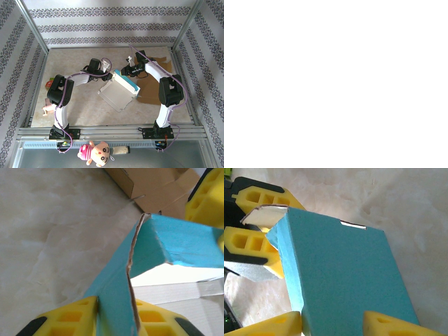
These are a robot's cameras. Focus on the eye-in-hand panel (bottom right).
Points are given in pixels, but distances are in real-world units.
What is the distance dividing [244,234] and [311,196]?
15.6 cm

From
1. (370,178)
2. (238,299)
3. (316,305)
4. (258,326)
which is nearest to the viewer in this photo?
(258,326)

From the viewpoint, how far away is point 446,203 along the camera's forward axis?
0.509ft

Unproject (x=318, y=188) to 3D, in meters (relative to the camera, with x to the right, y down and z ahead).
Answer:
(-0.025, -0.090, 0.257)

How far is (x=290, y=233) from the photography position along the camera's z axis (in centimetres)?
10.0

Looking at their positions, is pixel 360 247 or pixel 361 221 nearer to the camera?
pixel 360 247

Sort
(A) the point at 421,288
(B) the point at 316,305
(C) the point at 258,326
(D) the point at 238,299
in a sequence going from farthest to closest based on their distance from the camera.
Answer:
(D) the point at 238,299, (A) the point at 421,288, (B) the point at 316,305, (C) the point at 258,326

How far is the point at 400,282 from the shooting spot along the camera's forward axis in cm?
17.7

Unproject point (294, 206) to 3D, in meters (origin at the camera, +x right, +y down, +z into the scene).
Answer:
(-0.035, -0.038, 0.151)

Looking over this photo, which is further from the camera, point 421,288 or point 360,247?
point 421,288

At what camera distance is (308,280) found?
0.096 metres

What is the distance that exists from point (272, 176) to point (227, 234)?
250mm

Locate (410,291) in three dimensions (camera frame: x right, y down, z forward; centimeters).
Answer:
(7.2, 3.8, 18.0)

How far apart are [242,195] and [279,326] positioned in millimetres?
114

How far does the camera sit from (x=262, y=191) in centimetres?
14.8

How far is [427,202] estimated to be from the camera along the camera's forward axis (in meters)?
0.165

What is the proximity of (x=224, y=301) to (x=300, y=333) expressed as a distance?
0.576 m

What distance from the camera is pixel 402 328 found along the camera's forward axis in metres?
0.072

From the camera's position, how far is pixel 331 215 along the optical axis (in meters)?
0.243

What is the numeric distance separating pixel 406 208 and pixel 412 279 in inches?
2.69

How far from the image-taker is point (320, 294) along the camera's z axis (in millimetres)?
99

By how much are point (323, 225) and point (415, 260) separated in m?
0.103

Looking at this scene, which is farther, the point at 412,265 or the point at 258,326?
the point at 412,265
